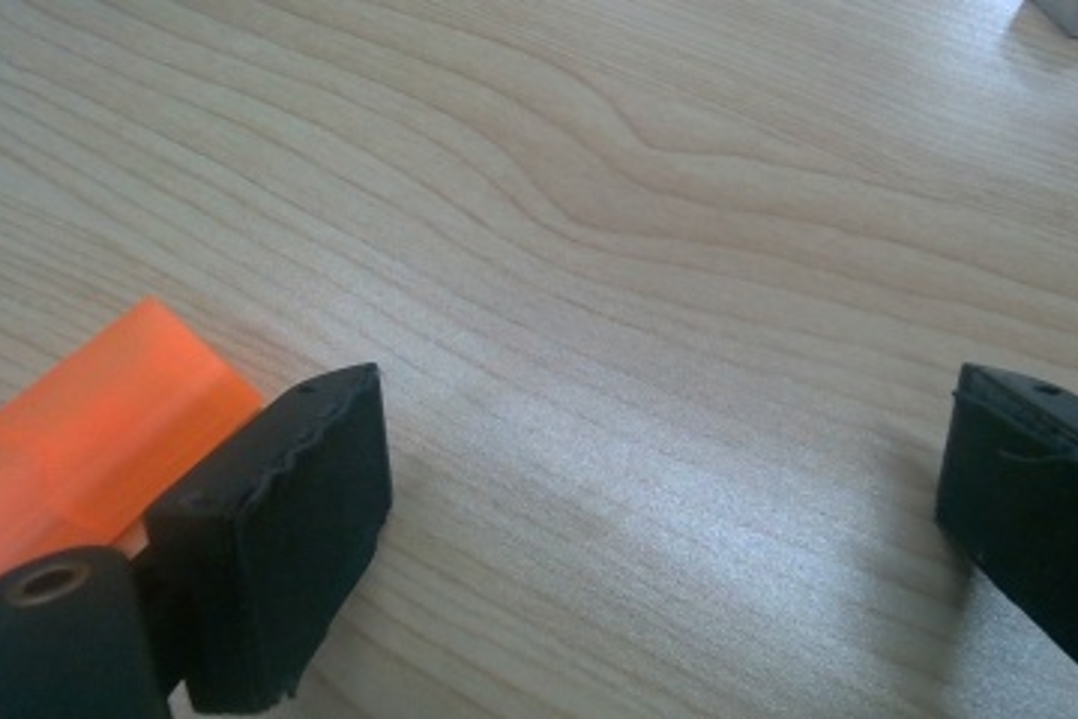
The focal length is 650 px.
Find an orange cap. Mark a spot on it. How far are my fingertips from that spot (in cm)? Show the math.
Where the fingertips would meet: at (657, 409), depth ≈ 11.2 cm
Orange cap: at (133, 408), depth ≈ 9.1 cm
Ahead = object depth − fingertip depth = 9.1 − 11.2 = -2.1 cm
Right of the fingertips ≈ -7.6 cm
Down from the fingertips ≈ -0.1 cm
Straight-line distance = √(ahead² + right² + down²) = √((-2.1)² + (-7.6)² + (-0.1)²) = 7.9 cm
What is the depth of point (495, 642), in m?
0.091
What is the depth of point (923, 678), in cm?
8.8
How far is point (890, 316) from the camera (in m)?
0.115
